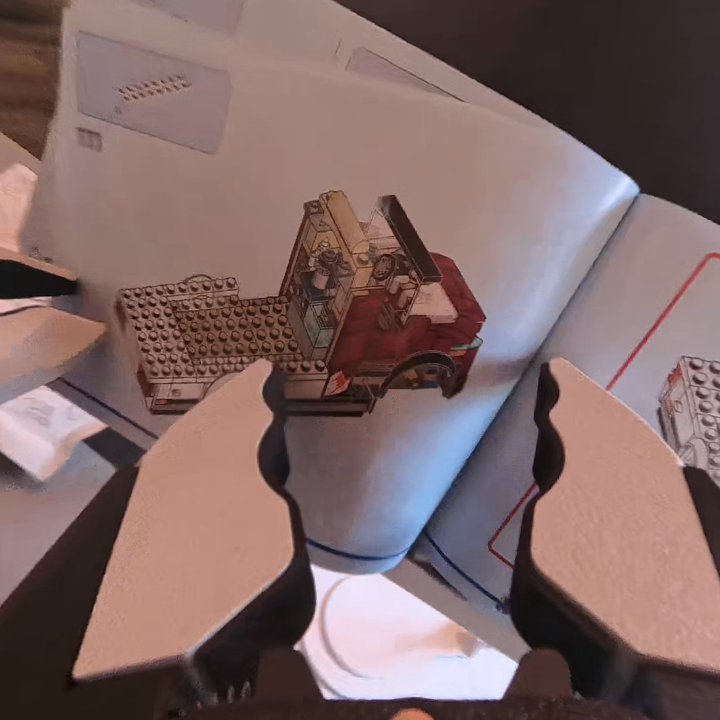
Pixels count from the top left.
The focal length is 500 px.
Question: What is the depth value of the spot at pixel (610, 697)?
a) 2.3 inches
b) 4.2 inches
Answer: a) 2.3 inches

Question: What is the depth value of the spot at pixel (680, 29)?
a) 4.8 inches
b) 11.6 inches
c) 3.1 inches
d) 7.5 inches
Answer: a) 4.8 inches

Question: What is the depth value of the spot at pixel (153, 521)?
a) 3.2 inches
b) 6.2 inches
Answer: a) 3.2 inches

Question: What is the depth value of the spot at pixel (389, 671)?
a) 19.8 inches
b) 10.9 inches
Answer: b) 10.9 inches

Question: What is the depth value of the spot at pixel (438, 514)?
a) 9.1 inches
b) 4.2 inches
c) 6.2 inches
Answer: c) 6.2 inches

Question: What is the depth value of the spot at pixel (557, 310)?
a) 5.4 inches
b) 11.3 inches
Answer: a) 5.4 inches

